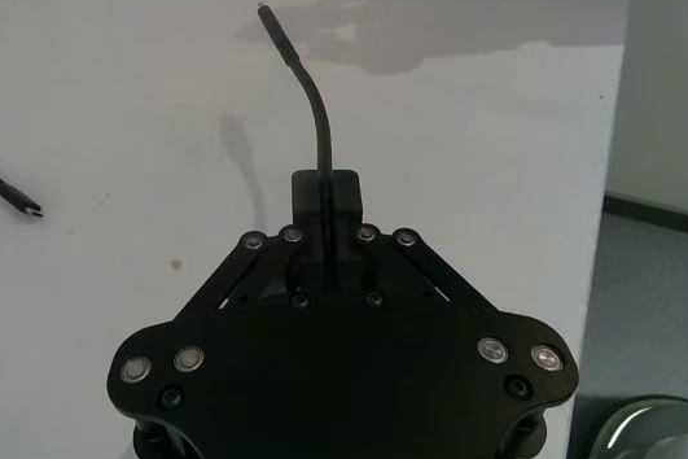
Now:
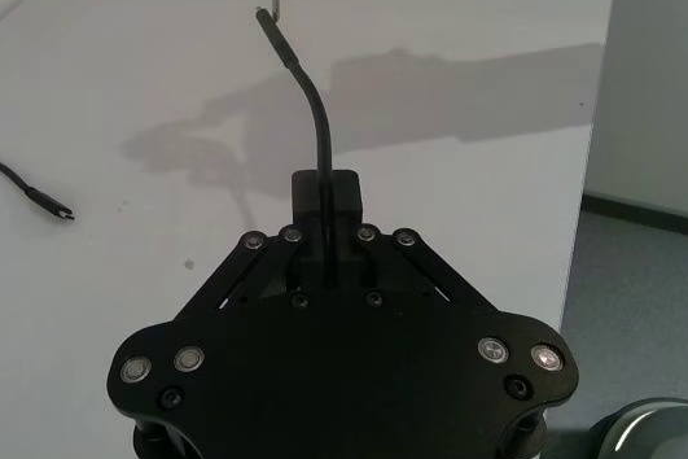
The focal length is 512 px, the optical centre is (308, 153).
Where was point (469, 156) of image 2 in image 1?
[479, 152]
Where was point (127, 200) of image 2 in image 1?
[105, 194]
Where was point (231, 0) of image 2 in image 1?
out of view
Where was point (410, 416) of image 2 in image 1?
on the gripper
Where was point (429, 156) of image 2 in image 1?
[435, 151]
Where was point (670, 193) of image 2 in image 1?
[667, 189]
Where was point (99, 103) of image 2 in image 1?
[77, 87]
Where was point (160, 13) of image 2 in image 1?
out of view
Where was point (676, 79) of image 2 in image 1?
[679, 73]
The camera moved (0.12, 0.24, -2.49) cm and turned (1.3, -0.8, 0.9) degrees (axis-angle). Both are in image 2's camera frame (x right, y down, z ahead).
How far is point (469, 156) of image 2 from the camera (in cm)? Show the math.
Match in image 1: (479, 152)
Lens distortion: small
Corrected for the turn = (479, 152) rotated by (-1.3, 0.8, -0.9) degrees = (487, 161)
Disparity in x = 487 − 469 = 18 px
Pixels from centre = 487 − 308 = 179 px
Depth = (focal length × move right − pixels from centre × move ahead) ÷ disparity = (512 × 0.12 − 179 × (-2.49)) ÷ 18 = (61.44 − (-445.71)) ÷ 18 = 507.15 ÷ 18 = 28.2 cm
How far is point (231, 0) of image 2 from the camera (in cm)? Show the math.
Match in image 1: out of view, so can't triangulate
Depth by eye ≈ 43.1 cm
